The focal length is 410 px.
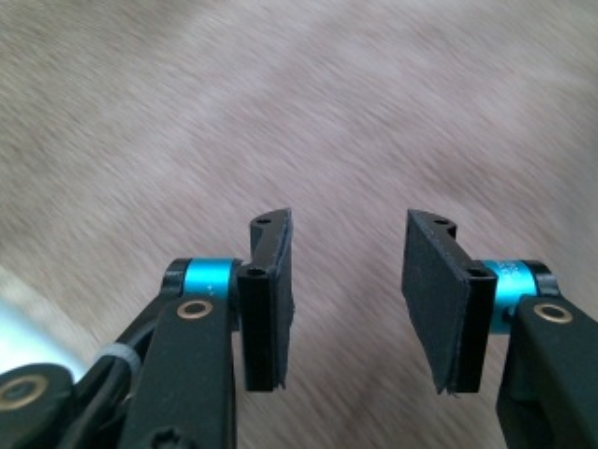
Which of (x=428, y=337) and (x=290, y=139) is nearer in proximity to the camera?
(x=428, y=337)

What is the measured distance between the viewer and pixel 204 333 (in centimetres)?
6.4

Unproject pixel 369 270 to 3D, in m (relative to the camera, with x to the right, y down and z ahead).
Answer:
(0.024, 0.015, 0.136)

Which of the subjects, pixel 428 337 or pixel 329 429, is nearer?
pixel 428 337

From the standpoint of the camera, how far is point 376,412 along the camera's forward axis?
0.372 feet

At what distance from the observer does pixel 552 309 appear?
69 millimetres

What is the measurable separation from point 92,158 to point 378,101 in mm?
121

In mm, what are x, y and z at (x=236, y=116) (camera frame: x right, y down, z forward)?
(-26, -45, 172)

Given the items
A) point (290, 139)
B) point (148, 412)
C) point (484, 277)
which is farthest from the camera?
point (290, 139)

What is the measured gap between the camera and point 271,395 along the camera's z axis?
0.116 m

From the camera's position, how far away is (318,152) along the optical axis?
0.163 m

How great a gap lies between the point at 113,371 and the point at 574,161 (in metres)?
0.184

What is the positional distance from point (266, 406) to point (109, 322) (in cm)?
5.5

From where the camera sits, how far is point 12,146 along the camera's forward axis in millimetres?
162

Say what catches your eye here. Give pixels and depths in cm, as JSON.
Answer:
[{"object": "towel", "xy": [335, 113], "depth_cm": 17.5}]

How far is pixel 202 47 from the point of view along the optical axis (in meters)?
0.196

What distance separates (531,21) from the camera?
0.702ft

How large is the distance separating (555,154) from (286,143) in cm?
11.2
